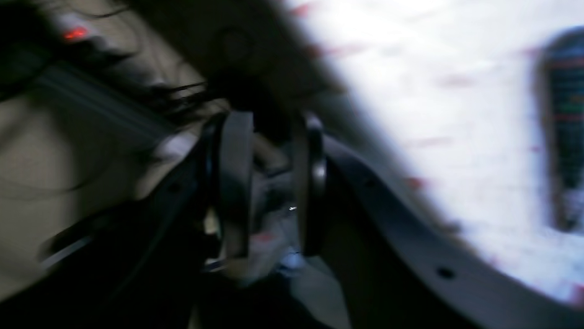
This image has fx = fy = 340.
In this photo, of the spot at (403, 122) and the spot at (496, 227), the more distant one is the spot at (496, 227).
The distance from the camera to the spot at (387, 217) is 3 inches.
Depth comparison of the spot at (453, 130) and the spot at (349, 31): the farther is the spot at (453, 130).
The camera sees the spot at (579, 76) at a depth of 10 inches.
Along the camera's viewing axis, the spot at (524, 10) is 9 inches out.
